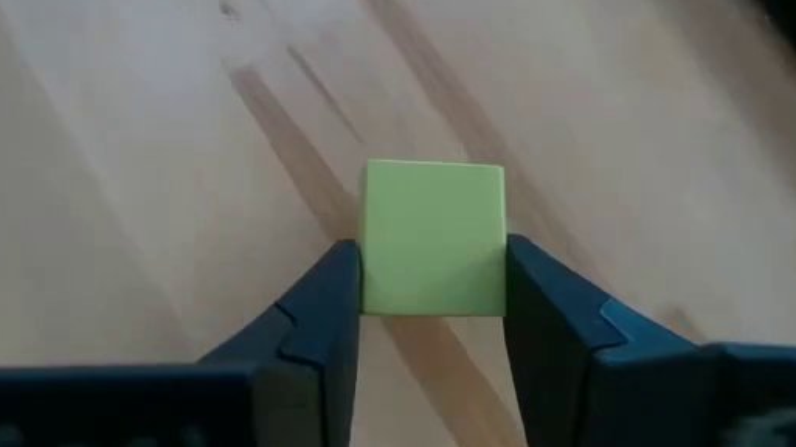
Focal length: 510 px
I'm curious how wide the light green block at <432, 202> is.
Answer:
About 2.8 centimeters.
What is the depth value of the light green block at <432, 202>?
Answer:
It's 10.1 centimeters away.
